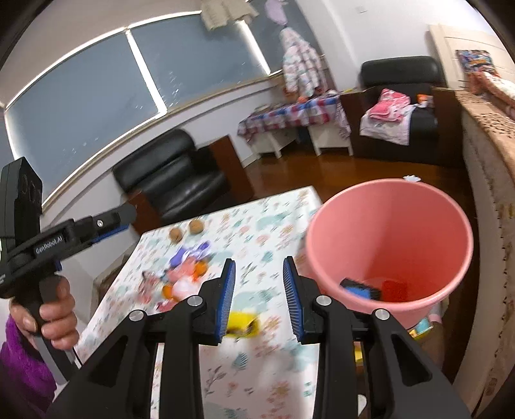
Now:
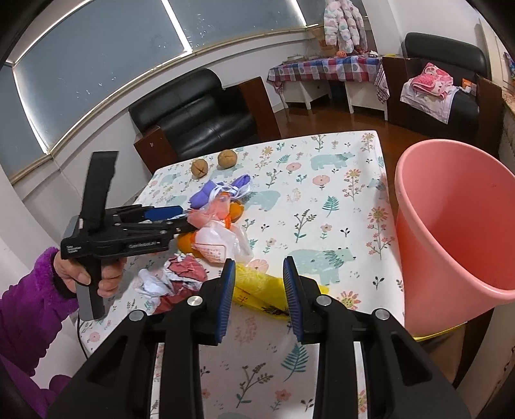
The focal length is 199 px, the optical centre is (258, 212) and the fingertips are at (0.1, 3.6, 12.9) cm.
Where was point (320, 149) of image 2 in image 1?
[265, 212]
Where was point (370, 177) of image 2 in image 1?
[297, 232]
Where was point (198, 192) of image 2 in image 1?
[175, 255]
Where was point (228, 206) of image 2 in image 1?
[193, 266]
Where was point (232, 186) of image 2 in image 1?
[196, 250]
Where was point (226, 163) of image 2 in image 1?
[196, 229]
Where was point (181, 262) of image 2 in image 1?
[165, 305]
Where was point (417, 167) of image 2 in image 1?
[335, 219]
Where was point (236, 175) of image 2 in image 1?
[202, 240]
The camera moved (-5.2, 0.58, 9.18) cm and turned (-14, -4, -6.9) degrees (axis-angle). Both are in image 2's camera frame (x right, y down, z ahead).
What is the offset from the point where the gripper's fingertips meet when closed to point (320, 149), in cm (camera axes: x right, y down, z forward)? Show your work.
Match in image 1: (265, 212)
Lens distortion: too large to triangulate
Depth ≈ 29.5 cm
Right of the camera ≈ 9.8 cm
Down from the camera ≈ -10.0 cm
From the fingertips = (right, down, depth) - fingertips = (9.8, -10.0, 29.5) - (0.1, 3.6, 12.9) = (9.7, -13.6, 16.6) cm
Between the fingers? no
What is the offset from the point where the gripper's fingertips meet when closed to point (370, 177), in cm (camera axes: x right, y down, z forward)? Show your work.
Match in image 1: (297, 232)
Lens distortion: too large to triangulate
Depth ≈ 21.0 cm
Right of the camera ≈ 13.5 cm
Down from the camera ≈ -4.2 cm
From the fingertips = (right, down, depth) - fingertips = (13.5, -4.2, 21.0) - (0.1, 3.6, 12.9) = (13.4, -7.8, 8.1) cm
Between the fingers? no
